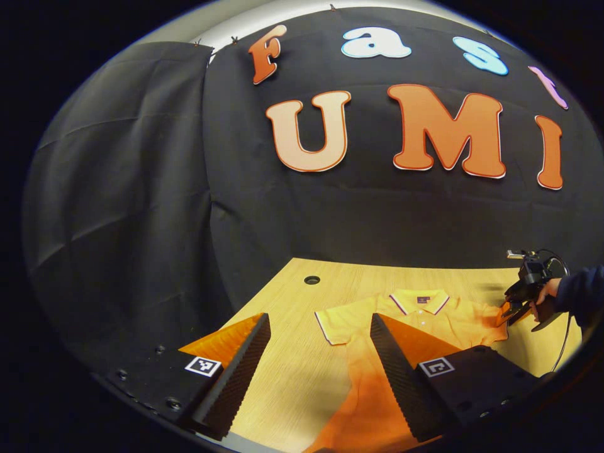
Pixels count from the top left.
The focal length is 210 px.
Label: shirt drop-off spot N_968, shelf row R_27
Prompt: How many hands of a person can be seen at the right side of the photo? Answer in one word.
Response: One

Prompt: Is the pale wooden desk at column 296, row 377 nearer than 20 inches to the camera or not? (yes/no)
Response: yes

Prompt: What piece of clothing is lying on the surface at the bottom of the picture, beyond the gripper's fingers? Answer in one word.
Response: Shirt

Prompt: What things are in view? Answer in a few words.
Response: Polo shirt, wooden table, black curtain, colourful letters, grippers, a person's hand

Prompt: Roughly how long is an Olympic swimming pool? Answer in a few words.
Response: About 50 metres

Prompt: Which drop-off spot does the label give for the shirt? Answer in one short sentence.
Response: The shirt's drop-off spot is N_968.

